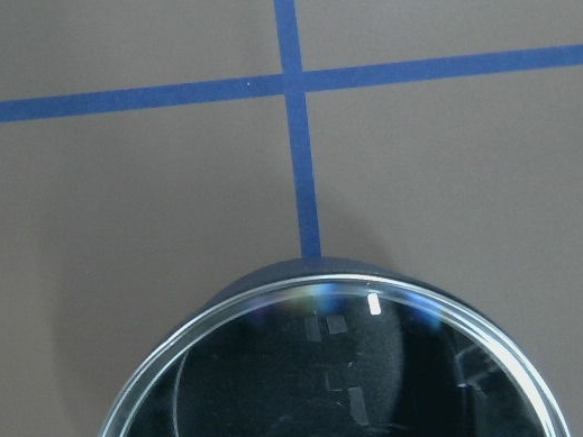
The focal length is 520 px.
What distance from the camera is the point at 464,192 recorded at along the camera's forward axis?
26.4cm

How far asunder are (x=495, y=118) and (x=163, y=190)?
0.558ft

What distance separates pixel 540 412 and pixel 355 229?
0.379 feet

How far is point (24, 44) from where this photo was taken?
0.256 meters

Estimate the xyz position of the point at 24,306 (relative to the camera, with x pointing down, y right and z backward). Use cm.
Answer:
(4.4, -13.4, -26.3)

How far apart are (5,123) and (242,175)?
117 millimetres

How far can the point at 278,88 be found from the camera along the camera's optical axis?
0.259 meters

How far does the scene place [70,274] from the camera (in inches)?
10.34

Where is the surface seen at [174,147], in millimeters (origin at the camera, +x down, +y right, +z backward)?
(-35, -58, -260)

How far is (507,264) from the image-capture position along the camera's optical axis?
0.874 ft

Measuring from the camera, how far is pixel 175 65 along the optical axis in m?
0.258

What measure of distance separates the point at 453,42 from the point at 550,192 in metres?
0.091

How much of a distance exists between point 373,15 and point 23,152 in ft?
0.604

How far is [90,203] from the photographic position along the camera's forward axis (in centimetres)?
26.1

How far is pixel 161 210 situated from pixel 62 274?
0.059 m

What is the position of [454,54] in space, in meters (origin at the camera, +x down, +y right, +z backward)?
(-0.081, 0.081, -0.260)

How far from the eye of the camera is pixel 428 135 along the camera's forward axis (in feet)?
0.859

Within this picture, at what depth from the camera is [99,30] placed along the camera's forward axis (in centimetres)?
25.6
